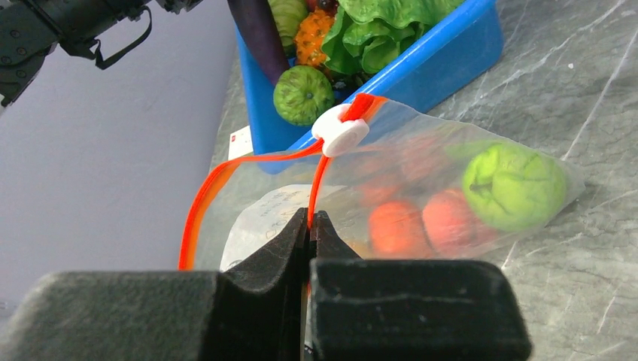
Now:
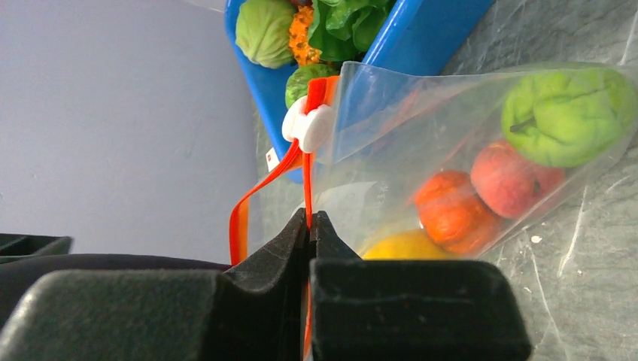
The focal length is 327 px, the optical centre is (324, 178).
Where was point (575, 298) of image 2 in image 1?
hidden
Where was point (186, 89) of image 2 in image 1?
[166, 41]
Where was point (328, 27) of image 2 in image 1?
[345, 40]
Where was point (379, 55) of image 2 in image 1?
[384, 82]
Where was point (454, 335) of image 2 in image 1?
on the gripper
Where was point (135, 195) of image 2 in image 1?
[74, 131]
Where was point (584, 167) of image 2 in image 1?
[517, 230]
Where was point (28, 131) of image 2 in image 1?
out of view
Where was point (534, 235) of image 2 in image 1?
hidden
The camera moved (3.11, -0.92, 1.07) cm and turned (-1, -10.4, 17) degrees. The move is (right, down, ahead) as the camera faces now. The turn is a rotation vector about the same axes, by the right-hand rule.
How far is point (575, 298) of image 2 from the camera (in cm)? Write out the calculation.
In image 1: hidden, so can't triangulate
Depth by eye ≈ 25.9 cm
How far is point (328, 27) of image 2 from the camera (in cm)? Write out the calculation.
In image 1: (345, 40)
Lens distortion: small
Without the rotation = (345, 40) rotated by (1, 10.4, -17) degrees = (362, 22)
Disparity in x = 362 − 328 = 34 px
Pixels from centre = 362 − 324 = 38 px
Depth = (focal length × move right − pixels from centre × move ahead) / disparity = (327 × 3.11 − 38 × 1.07) / 34 = (1016.97 − 40.66) / 34 = 976.31 / 34 = 28.7 cm
